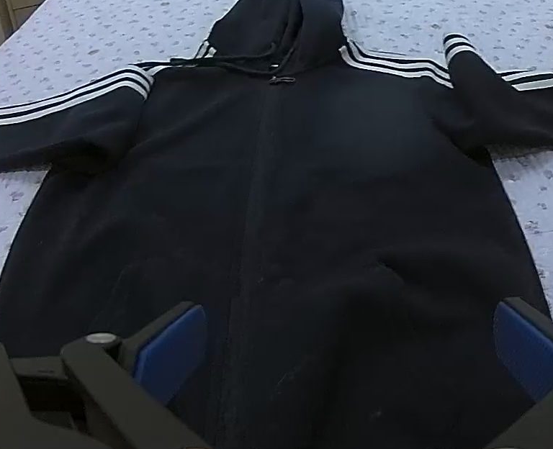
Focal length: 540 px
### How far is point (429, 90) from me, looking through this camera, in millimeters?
650mm

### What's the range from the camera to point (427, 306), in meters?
0.407m

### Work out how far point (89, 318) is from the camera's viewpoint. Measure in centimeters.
43.3cm

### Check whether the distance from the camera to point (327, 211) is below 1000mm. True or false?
true

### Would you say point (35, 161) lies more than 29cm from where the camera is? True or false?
true

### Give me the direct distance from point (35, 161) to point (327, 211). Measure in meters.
0.358m

